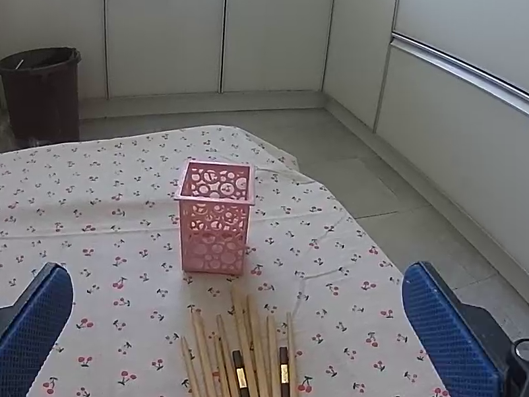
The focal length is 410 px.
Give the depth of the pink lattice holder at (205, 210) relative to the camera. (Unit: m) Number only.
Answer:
0.392
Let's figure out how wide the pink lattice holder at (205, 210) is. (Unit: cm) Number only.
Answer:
6.8
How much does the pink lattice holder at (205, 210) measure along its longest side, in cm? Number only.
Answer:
12.2
